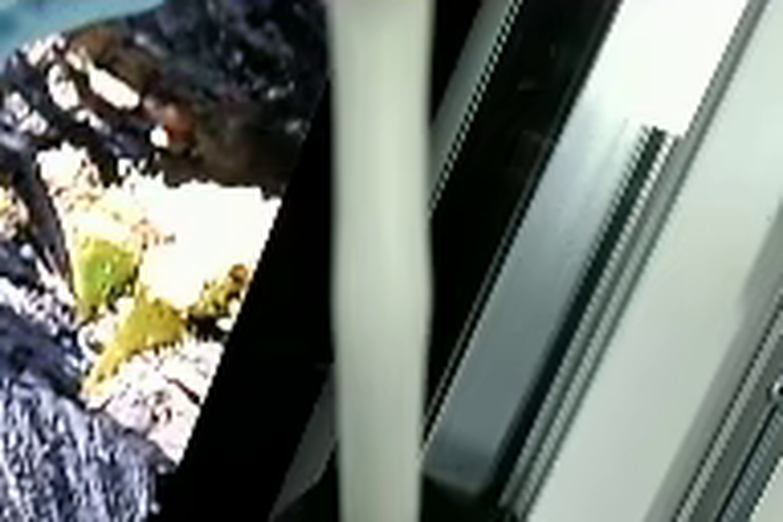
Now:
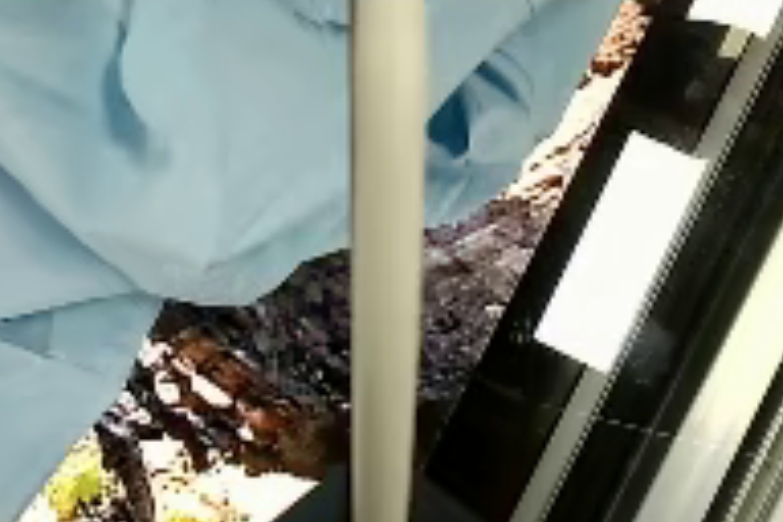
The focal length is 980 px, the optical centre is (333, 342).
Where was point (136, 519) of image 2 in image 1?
[44, 245]
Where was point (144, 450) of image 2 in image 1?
[43, 164]
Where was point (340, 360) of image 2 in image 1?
[264, 38]
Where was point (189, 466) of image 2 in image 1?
[96, 179]
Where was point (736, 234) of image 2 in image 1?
out of view
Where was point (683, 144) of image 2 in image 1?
out of view
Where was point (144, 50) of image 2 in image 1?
out of view
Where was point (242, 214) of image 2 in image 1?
out of view
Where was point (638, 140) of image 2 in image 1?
out of view
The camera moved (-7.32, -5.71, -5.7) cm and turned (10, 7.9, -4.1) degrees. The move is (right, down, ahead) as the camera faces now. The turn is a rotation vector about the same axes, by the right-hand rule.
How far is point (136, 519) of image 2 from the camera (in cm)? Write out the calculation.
Match in image 1: (44, 245)
Lens distortion: small
Without the rotation = (44, 245) rotated by (-10, -7.9, 4.1) degrees = (-107, 390)
Disparity in x = -107 − 136 = -243 px
Pixels from centre = -107 − 333 = -440 px
Depth = (focal length × move right − pixels from centre × move ahead) / disparity = (980 × (-7.32) − (-440) × (-5.7)) / (-243) = (-7173.6 − 2508) / (-243) = -9681.6 / (-243) = 39.8 cm
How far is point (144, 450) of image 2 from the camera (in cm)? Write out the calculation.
Match in image 1: (43, 164)
Lens distortion: small
Without the rotation = (43, 164) rotated by (-10, -7.9, 4.1) degrees = (-96, 307)
Disparity in x = -96 − 144 = -240 px
Pixels from centre = -96 − 333 = -429 px
Depth = (focal length × move right − pixels from centre × move ahead) / disparity = (980 × (-7.32) − (-429) × (-5.7)) / (-240) = (-7173.6 − 2445.3) / (-240) = -9618.9 / (-240) = 40.1 cm
